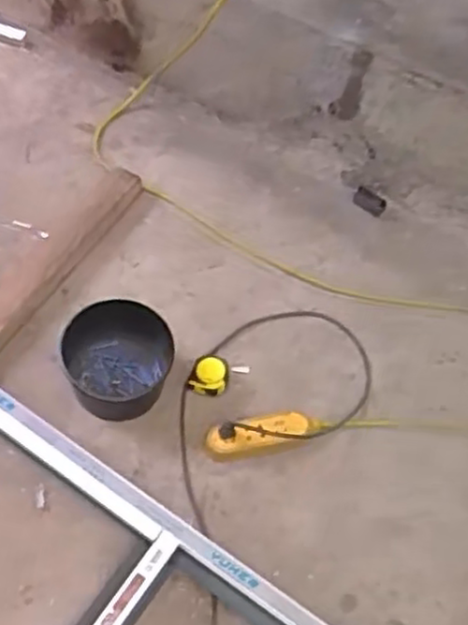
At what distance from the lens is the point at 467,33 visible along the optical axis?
1.16 meters

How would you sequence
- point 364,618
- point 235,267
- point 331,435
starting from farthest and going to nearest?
point 235,267 → point 331,435 → point 364,618

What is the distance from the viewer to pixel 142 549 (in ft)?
3.29

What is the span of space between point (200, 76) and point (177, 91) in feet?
0.24

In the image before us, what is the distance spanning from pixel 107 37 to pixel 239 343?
740 mm

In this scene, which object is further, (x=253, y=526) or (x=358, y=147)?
(x=358, y=147)

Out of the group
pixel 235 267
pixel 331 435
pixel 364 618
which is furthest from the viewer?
pixel 235 267

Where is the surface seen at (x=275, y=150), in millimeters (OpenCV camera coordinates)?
(76, -308, 1439)

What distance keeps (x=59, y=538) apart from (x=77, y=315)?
0.37 meters

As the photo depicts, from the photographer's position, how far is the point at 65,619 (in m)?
0.97

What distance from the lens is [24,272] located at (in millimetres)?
1276

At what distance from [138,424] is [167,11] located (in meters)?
0.76

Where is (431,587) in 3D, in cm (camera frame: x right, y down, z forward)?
(27.8, 39.0, 103.0)

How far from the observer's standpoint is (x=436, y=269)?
133.3 centimetres

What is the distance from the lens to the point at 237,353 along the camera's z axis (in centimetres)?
122.5

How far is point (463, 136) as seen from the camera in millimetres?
1176

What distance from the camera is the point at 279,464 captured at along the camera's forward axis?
1.13 meters

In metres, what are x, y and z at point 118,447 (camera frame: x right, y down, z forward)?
(-0.184, 0.215, 1.126)

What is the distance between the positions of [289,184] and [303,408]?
43.2cm

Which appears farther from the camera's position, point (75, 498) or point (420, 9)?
point (420, 9)

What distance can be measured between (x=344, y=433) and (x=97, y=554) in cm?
42.4

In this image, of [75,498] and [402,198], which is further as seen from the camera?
[402,198]

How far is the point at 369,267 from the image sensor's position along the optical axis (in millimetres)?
1292
